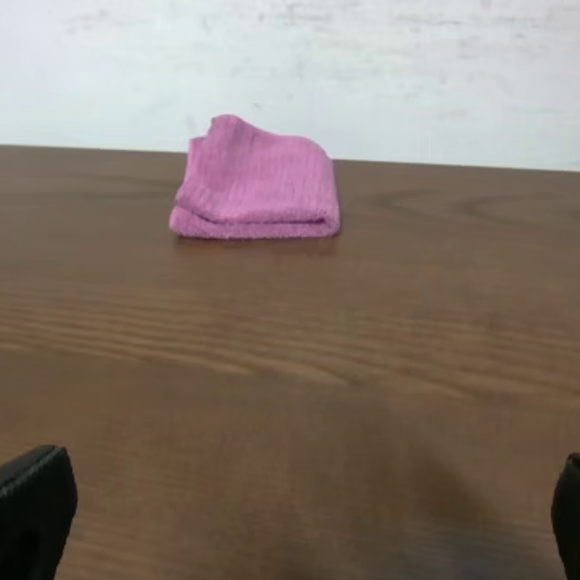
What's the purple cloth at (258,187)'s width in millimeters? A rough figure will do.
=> 135 mm.
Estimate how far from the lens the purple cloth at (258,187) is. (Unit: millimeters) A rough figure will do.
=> 485 mm.
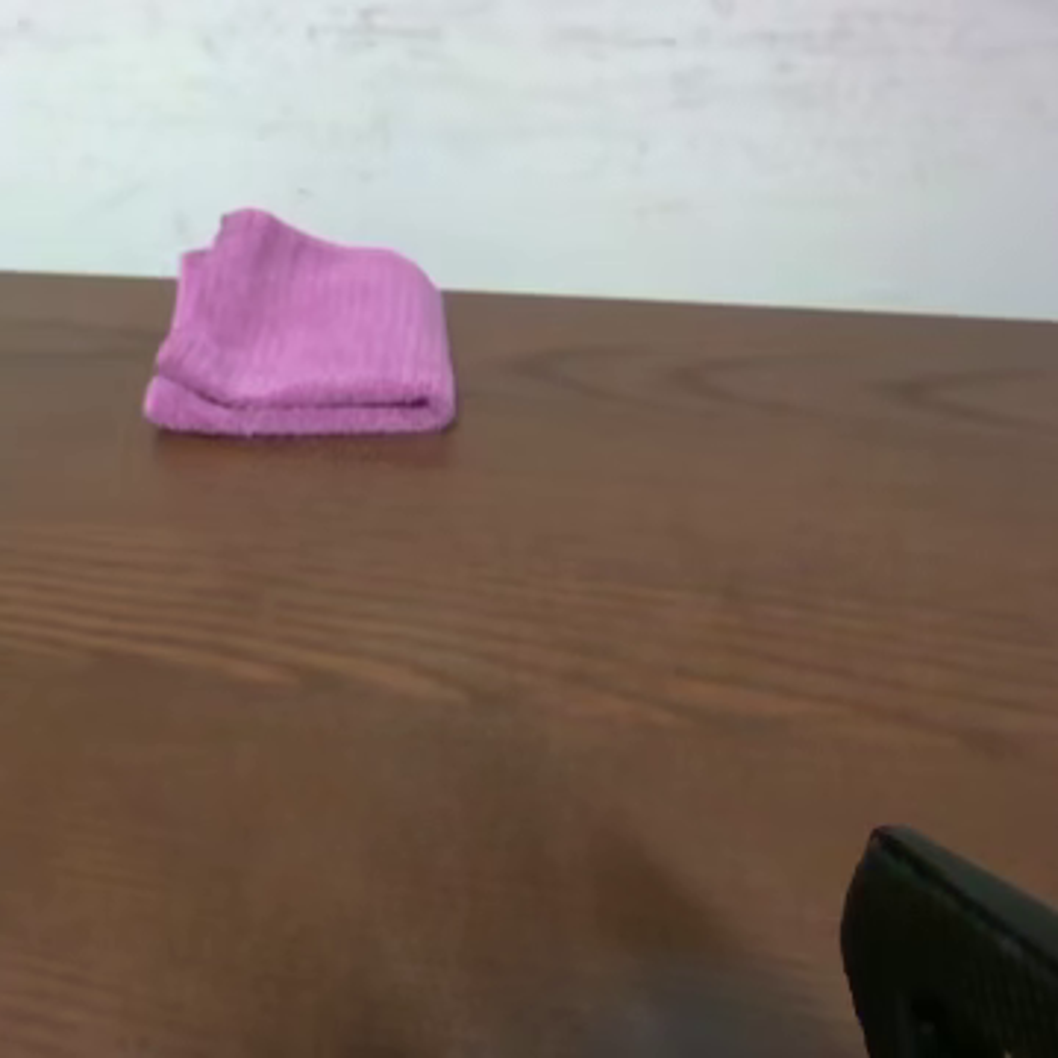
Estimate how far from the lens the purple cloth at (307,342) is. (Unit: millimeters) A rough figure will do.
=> 485 mm.
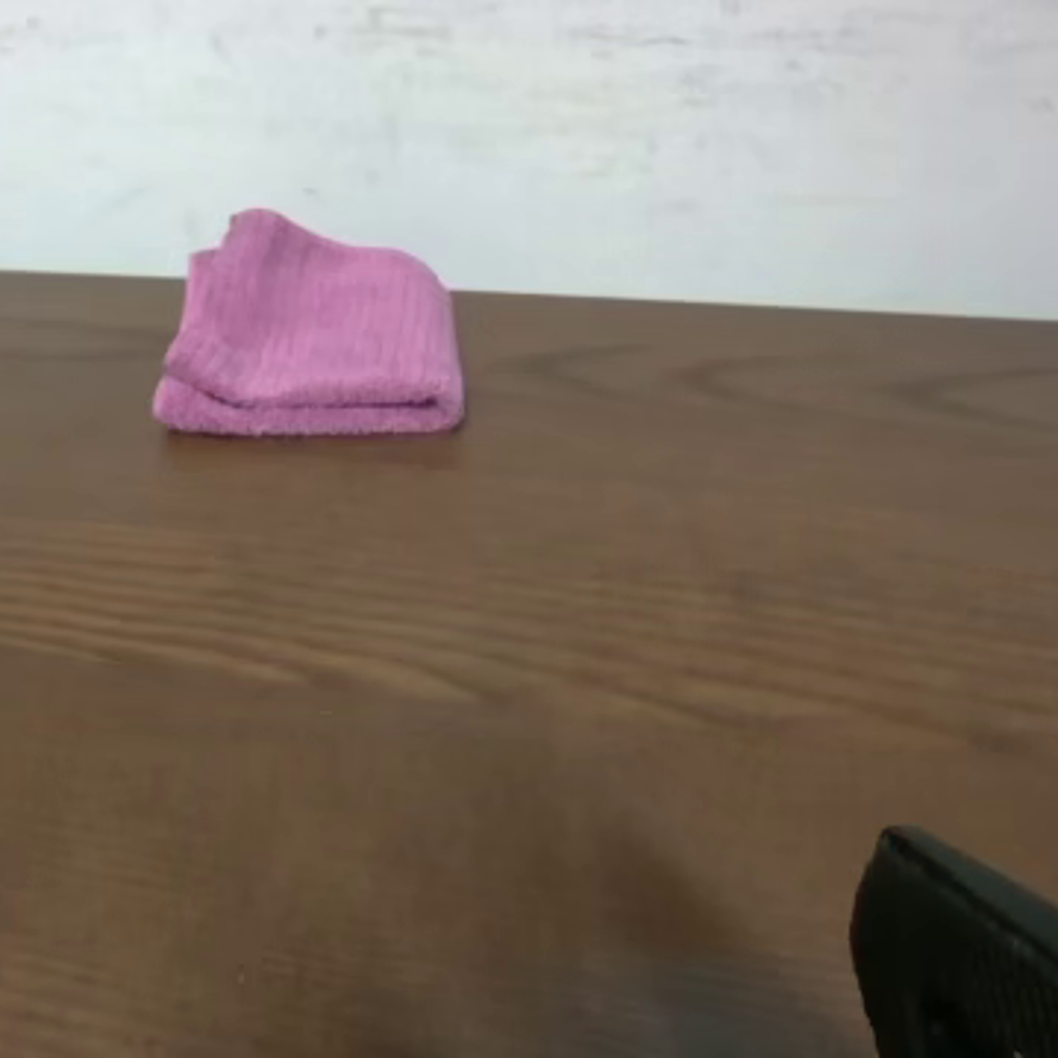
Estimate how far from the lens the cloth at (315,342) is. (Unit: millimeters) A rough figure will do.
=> 484 mm.
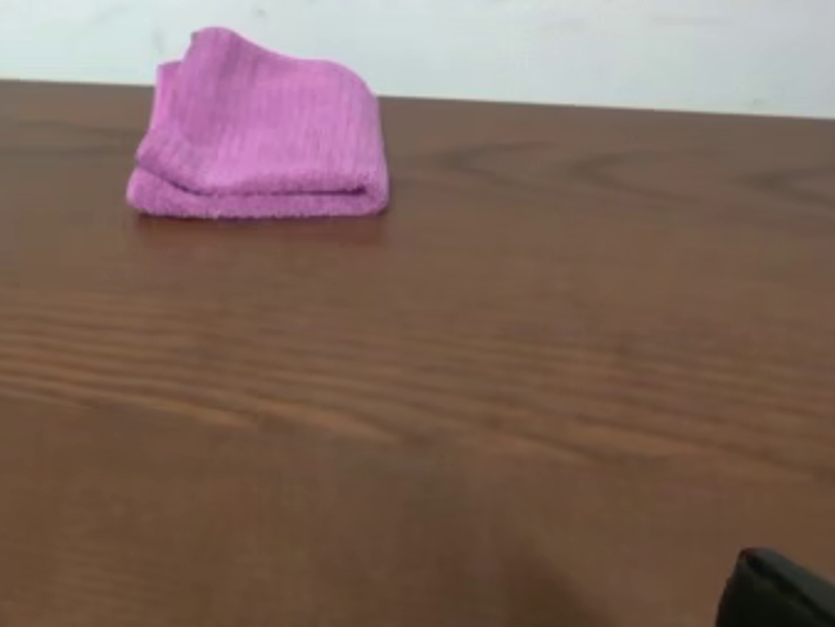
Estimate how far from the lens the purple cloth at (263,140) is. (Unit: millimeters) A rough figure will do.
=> 484 mm.
